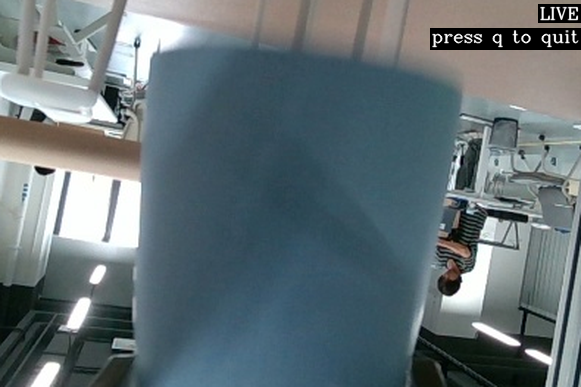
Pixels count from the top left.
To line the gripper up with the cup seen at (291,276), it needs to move 7 millimetres right.
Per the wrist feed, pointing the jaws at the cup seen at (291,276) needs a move up.
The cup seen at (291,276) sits 109 millimetres from the camera.
